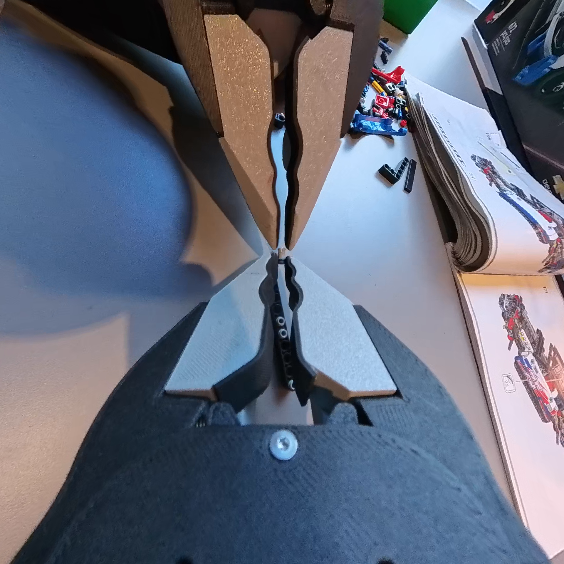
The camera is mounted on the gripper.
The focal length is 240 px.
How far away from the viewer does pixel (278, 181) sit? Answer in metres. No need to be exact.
The estimated depth of pixel (278, 181) from the camera is 0.20 metres.
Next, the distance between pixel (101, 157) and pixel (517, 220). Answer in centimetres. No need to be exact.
Straight-line distance, pixel (101, 157) to pixel (517, 220): 36 centimetres.
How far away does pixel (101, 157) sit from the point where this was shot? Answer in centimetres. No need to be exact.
Pixel (101, 157) has a depth from the camera of 15 centimetres.
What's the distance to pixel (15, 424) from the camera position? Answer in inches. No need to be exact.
The range from the camera to pixel (15, 424) is 4 inches.
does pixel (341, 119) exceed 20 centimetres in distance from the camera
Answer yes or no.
no
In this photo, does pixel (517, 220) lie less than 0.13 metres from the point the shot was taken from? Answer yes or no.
no
